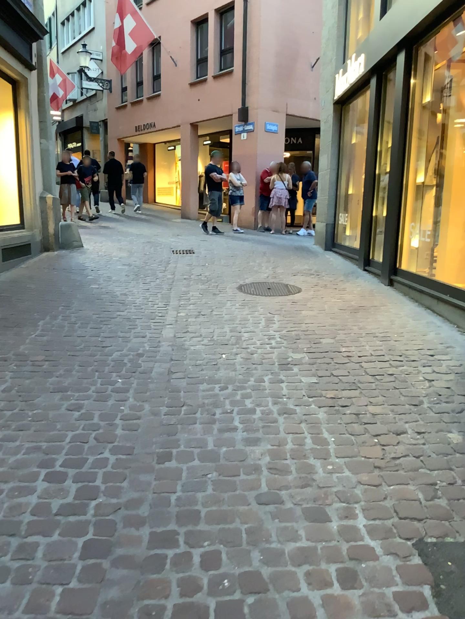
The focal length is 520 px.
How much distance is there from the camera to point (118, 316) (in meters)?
4.45

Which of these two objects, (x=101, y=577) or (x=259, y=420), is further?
(x=259, y=420)

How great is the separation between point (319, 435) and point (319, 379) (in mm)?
697

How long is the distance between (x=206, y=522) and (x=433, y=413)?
1462 millimetres

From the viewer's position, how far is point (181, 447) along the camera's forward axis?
2387mm

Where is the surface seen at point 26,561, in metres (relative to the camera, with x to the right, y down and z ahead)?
(-0.66, 0.83, 1.66)

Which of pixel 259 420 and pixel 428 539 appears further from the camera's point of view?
pixel 259 420

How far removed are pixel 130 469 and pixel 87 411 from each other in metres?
0.62

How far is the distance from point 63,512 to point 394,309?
3602 mm

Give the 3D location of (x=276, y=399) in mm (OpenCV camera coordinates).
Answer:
(252, 546, 2918)

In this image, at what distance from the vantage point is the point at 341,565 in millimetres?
1659

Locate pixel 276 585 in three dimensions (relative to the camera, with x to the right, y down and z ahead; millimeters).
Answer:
(137, 869, 1584)

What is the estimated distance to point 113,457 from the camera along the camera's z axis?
2281 mm

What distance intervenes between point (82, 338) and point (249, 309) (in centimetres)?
156

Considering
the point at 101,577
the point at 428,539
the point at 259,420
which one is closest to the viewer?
the point at 101,577

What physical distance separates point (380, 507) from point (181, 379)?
5.01ft

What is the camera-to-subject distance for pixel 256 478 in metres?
2.13

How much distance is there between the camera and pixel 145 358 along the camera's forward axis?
351cm

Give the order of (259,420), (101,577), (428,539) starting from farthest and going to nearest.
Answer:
(259,420) > (428,539) > (101,577)

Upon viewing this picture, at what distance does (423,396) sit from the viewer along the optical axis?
9.61ft

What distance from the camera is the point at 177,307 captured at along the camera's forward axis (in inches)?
189

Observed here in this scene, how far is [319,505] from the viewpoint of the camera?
196 cm
